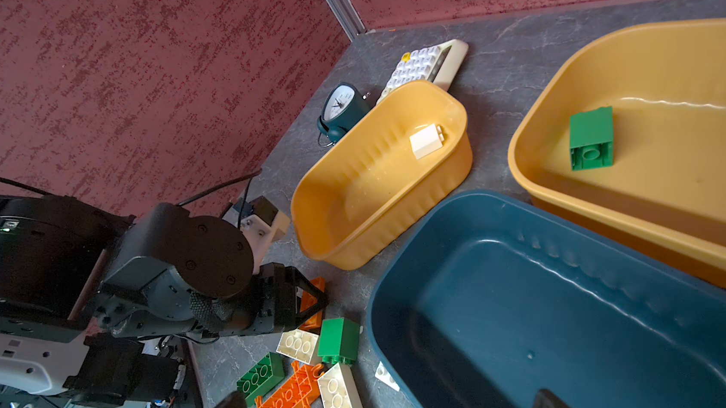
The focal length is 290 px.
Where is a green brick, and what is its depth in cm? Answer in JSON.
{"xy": [338, 344], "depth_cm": 31.0}
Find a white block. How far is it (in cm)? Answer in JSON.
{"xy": [338, 390], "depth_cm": 29.9}
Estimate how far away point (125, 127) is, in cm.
55.5
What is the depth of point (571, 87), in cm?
27.2
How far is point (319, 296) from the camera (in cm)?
36.7
